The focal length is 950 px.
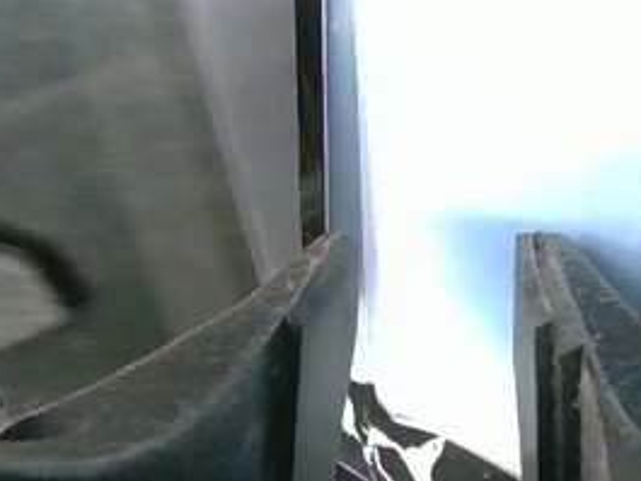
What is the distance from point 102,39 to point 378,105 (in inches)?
1.81

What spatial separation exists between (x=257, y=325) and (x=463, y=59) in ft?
0.205

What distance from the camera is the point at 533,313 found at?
0.120 m

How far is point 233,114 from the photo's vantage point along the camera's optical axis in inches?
7.47

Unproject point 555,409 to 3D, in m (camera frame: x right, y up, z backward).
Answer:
(0.026, -0.019, -0.105)

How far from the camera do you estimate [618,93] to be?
0.129 metres

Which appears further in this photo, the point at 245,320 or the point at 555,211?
the point at 555,211

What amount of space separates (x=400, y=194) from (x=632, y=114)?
0.049 meters

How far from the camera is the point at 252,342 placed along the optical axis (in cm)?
10.0

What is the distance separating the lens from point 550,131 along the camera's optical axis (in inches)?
5.47

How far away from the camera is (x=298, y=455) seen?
0.116m

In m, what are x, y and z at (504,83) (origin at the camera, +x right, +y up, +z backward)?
(0.028, 0.024, -0.142)

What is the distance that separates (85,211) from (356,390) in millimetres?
82

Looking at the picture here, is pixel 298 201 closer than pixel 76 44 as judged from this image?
No

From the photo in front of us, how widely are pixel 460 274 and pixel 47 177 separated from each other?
2.69 inches

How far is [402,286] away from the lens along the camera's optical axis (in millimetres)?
176

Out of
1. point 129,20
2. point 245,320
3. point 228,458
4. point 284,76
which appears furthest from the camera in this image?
point 284,76

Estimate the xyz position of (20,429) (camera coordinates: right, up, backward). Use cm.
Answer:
(-2.3, -1.4, -8.0)

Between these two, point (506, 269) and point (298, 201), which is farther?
point (298, 201)

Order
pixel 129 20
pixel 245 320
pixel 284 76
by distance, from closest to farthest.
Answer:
pixel 245 320
pixel 129 20
pixel 284 76

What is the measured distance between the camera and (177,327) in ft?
0.547

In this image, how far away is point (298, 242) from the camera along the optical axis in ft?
0.632

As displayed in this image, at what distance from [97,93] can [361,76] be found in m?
0.043
